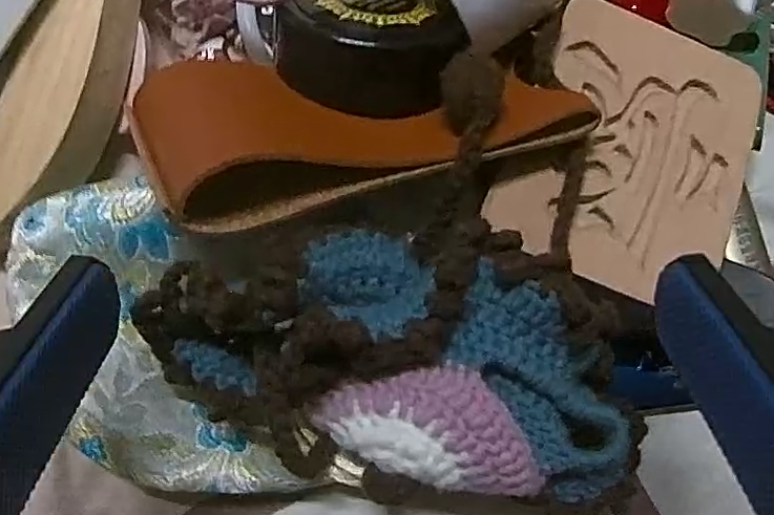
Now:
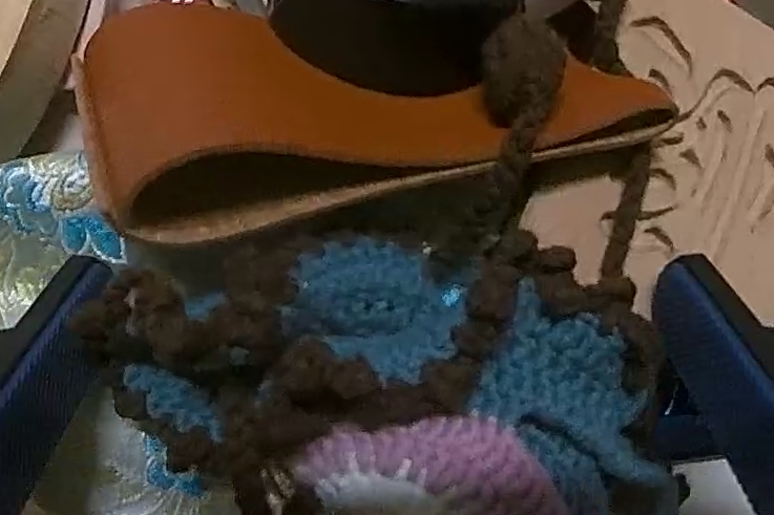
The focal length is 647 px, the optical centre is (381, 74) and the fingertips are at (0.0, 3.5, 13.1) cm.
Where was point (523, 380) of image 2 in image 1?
[485, 336]
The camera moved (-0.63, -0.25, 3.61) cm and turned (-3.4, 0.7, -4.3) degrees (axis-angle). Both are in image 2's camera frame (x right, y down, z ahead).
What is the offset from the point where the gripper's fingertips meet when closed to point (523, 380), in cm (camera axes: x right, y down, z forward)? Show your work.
Same point in image 1: (485, 336)
Lens distortion: too large to triangulate
Depth ≈ 9.1 cm
Right of the camera ≈ 2.2 cm
Down from the camera ≈ 4.8 cm
From the fingertips = (right, down, depth) − fingertips = (2.2, 4.8, 9.1) − (0.0, 3.5, 13.1) = (2.2, 1.3, -4.0) cm
Between the fingers? maybe
